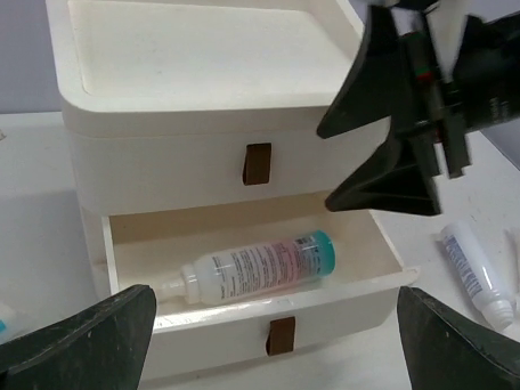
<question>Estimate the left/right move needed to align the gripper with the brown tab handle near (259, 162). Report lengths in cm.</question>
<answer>2.1 to the left</answer>
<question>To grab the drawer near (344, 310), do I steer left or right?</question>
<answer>right</answer>
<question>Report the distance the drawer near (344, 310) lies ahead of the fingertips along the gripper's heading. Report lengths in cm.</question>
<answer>11.3</answer>
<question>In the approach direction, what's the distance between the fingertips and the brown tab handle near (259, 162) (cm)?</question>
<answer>19.6</answer>
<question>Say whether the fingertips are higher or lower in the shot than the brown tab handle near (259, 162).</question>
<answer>lower</answer>
